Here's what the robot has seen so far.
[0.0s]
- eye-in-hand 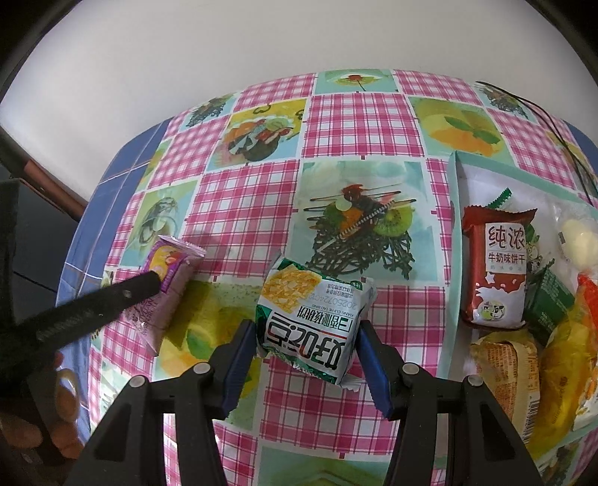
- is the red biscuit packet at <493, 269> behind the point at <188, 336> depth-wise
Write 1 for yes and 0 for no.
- 0
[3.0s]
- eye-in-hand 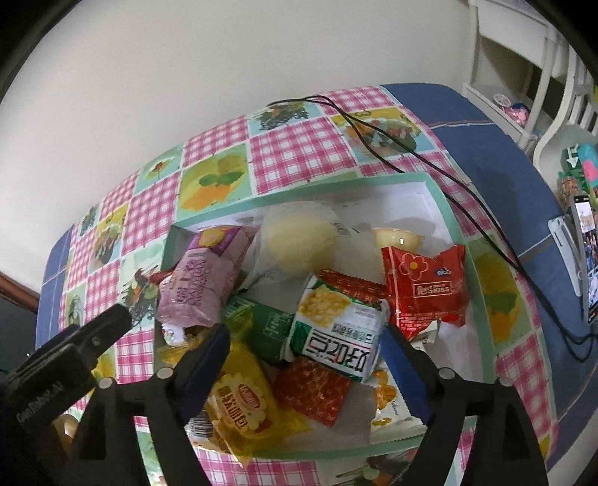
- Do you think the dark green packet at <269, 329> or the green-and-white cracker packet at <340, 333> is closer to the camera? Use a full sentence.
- Of the dark green packet at <269, 329> and the green-and-white cracker packet at <340, 333>, the camera is closer to the green-and-white cracker packet.
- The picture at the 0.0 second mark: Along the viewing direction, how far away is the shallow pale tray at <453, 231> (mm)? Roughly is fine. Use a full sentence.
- The shallow pale tray at <453, 231> has a depth from the camera of 139 millimeters.
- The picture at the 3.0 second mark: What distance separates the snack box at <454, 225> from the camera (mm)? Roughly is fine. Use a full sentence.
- The snack box at <454, 225> is at a depth of 172 millimeters.
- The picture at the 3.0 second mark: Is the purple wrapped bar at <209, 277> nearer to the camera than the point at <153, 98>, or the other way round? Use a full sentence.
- Between the point at <153, 98> and the purple wrapped bar at <209, 277>, the one more in the foreground is the purple wrapped bar at <209, 277>.
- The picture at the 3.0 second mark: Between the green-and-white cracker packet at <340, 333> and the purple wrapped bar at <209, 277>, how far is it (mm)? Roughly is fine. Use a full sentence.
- Between the purple wrapped bar at <209, 277> and the green-and-white cracker packet at <340, 333>, the distance is 99 millimeters.
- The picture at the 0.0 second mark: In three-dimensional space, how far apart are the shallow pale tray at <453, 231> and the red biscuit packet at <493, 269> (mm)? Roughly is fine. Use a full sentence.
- Going straight from the shallow pale tray at <453, 231> to the red biscuit packet at <493, 269> covers 45 millimeters.
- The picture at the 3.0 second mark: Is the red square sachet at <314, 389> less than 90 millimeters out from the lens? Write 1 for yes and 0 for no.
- 0
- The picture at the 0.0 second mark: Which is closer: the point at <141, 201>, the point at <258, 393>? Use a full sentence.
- Checking the point at <141, 201> against the point at <258, 393>, the one with less depth is the point at <258, 393>.
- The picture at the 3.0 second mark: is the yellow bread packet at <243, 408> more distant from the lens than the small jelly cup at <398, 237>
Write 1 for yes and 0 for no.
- 0
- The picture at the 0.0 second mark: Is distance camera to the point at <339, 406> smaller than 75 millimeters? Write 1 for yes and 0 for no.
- 0
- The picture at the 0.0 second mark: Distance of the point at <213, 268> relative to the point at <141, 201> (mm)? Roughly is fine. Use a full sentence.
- From the point at <141, 201> to the point at <213, 268> it is 205 millimeters.
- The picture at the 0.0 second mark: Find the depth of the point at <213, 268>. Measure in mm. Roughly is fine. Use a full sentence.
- The point at <213, 268> lies at roughly 196 millimeters from the camera.
